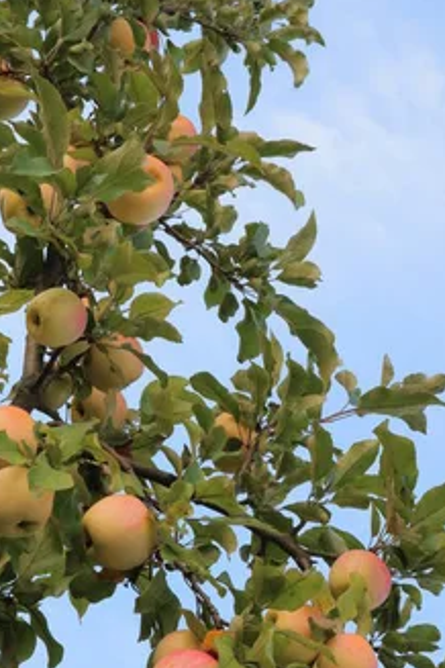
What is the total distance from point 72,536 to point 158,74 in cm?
127

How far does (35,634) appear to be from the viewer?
397 cm

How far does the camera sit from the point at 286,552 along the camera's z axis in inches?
137

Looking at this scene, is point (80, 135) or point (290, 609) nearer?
point (290, 609)

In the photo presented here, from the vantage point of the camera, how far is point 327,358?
410cm

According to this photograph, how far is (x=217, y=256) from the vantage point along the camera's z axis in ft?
13.9

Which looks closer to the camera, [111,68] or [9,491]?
[9,491]

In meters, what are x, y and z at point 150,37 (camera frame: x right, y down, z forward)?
(-0.24, -0.96, 4.61)

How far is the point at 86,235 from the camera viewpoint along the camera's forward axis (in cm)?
342

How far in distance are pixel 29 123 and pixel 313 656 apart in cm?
153

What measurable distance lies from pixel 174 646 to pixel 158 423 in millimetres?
729

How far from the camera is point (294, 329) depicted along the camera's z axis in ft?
13.8

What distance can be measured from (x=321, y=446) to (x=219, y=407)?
0.47 metres

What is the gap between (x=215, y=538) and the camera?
3384 millimetres

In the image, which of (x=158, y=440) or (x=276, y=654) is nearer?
(x=276, y=654)

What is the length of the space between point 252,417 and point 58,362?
527 millimetres

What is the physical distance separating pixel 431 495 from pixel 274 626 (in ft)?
2.06

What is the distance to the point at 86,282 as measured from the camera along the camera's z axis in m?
3.43

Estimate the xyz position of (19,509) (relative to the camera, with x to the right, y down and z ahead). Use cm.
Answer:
(-45, 38, 314)

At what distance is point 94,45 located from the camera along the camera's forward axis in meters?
4.05

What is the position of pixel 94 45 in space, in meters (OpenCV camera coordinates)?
(-0.36, -0.82, 4.05)
